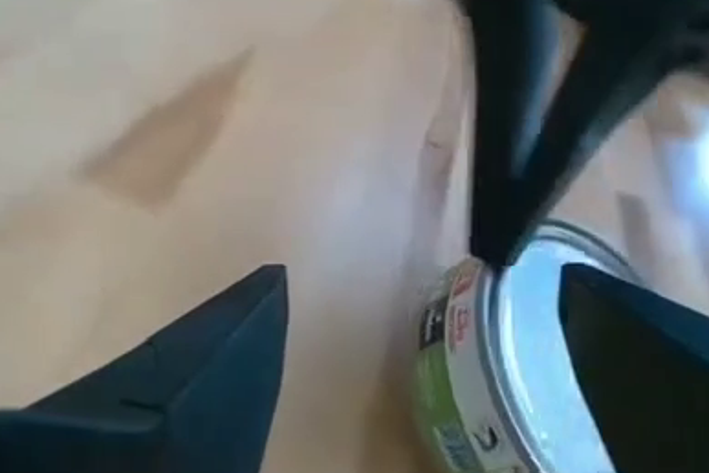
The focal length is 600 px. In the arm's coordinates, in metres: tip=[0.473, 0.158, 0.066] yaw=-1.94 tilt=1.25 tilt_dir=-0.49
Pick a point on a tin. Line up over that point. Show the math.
Tin: at (501, 378)
Going straight down, the gripper lands at: (321, 459)
Gap right in the image ~ 0.028 m
Gap up in the image ~ 0.002 m
Image right, in the arm's axes = (cos(yaw), sin(yaw)) = (cos(-1.94), sin(-1.94)) = (-0.361, -0.933)
Image up, in the arm's axes = (-sin(yaw), cos(yaw)) = (0.933, -0.361)
Move = gap right * image right + gap up * image up = 0.028 * (-0.361, -0.933) + 0.002 * (0.933, -0.361) = (-0.008, -0.027) m
Target = tip + move = (0.473, 0.158) + (-0.008, -0.027) = (0.465, 0.131) m
Length of the move = sqrt((-0.008)**2 + (-0.027)**2) = 0.028 m
Already lined up (within 0.02 m)? 0.028 >= 0.02, so no
